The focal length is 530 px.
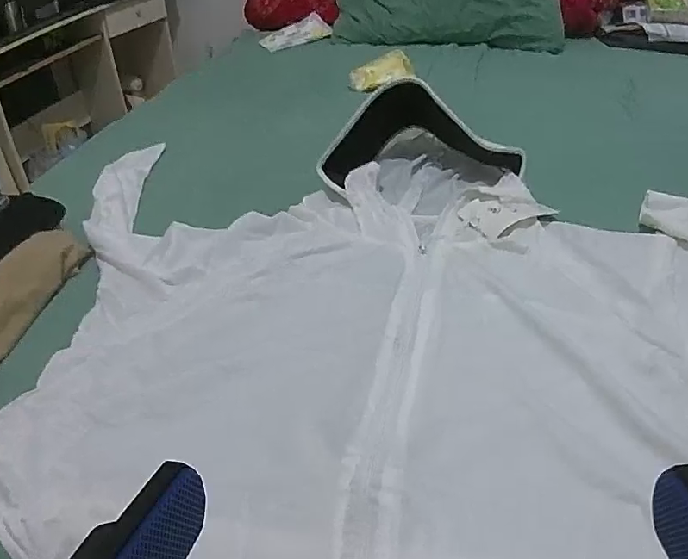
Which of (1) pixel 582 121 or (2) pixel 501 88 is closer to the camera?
(1) pixel 582 121

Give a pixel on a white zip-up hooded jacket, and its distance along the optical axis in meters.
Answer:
(398, 369), 0.369 meters

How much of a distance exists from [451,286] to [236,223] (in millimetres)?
247

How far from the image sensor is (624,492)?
0.852 ft

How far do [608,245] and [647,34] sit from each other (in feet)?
3.105

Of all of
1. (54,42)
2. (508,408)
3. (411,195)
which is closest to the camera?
(508,408)

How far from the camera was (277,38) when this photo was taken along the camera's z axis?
1363mm

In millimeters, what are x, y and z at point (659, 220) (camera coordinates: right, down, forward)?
(308, -64, 458)

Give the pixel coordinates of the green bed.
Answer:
[606,127]

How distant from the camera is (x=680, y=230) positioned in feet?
1.443

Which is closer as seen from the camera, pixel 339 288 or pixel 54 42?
pixel 339 288

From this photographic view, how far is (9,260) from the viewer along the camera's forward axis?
504 mm

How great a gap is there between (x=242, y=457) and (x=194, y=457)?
0.113 ft

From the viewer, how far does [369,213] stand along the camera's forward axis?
53.9 cm

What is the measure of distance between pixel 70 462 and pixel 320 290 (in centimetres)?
24.8

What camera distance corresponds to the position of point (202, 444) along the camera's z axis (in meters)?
0.337

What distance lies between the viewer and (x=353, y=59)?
109.2 centimetres

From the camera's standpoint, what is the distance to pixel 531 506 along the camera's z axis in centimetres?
26.6

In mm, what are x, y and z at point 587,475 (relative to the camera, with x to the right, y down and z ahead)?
(141, 116, 274)
